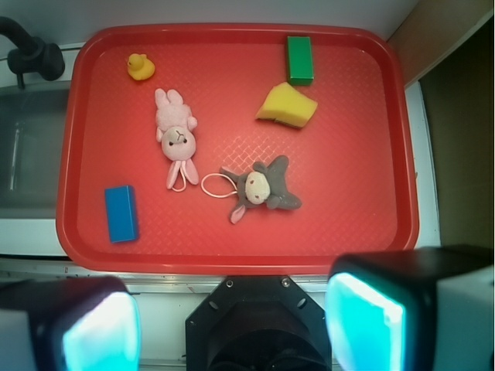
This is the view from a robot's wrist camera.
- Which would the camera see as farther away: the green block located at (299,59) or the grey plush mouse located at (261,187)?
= green block
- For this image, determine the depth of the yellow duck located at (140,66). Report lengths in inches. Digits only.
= 12.2
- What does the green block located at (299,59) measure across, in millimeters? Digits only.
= 32
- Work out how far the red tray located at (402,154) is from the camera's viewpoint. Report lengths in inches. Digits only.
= 11.7
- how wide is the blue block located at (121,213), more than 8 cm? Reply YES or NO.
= NO
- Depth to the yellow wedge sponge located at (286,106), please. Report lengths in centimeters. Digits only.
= 28.9
